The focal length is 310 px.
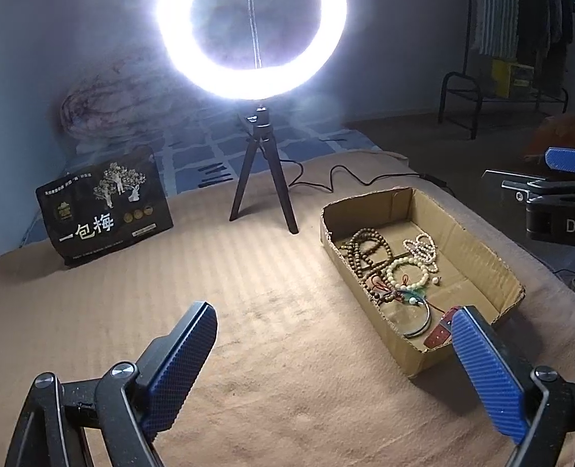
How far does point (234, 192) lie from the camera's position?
63.5 cm

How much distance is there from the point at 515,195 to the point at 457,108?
234.1cm

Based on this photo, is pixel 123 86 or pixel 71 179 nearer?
pixel 71 179

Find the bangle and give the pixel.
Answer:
[414,322]

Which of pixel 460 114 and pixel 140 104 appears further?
pixel 460 114

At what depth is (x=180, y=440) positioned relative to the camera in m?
0.257

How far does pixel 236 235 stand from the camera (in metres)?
0.525

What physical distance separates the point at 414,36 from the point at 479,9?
50.8 centimetres

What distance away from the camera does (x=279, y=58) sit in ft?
1.326

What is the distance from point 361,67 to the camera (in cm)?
173.8

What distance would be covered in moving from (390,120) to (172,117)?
1461 mm

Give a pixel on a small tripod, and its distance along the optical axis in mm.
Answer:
(279,181), 501 mm

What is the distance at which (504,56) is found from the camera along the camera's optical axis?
4.921 ft

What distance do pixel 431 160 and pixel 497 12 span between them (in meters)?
1.186

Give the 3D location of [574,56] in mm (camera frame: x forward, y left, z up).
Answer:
(1540, -2504, 1604)

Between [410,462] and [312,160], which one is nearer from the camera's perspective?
[410,462]

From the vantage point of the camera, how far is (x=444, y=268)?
15.96 inches

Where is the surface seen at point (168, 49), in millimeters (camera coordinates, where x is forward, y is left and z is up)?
(357, 173, 248)

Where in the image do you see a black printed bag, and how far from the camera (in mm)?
(104,210), 482 mm

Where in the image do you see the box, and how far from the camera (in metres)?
(432, 205), 0.438 metres

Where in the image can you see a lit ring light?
(251, 12)

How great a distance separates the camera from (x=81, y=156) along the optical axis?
0.995m
